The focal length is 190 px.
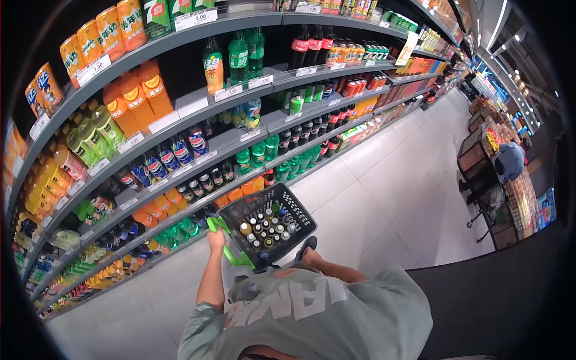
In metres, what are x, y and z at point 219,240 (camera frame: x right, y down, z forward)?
(-0.243, 0.219, 0.605)

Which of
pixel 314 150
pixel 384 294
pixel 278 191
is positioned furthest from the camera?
pixel 314 150

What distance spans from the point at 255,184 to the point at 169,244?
82.3 cm

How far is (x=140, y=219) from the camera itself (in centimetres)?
76.3

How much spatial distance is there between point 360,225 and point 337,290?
1.507 metres

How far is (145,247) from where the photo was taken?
972 mm

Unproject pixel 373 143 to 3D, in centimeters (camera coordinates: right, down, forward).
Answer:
(109.9, -45.4, 214.6)

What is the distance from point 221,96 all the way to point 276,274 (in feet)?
1.829

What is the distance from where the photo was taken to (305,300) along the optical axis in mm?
263

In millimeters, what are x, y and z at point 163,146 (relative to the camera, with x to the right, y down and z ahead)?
(-451, -121, 559)

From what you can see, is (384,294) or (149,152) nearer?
(384,294)

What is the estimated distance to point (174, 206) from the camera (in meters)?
0.909

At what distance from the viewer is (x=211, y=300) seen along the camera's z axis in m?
0.394

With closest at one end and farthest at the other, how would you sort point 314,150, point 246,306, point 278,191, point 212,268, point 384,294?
point 384,294 < point 246,306 < point 212,268 < point 278,191 < point 314,150

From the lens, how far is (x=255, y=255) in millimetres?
1236

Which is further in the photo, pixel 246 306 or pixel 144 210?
pixel 144 210

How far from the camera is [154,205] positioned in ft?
2.521

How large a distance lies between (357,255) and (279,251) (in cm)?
73.0

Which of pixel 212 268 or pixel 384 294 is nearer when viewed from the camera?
pixel 384 294

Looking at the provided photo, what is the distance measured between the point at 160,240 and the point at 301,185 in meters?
1.336

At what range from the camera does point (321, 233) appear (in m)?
1.528

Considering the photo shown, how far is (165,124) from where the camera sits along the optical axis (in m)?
0.468

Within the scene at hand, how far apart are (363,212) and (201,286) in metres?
1.592
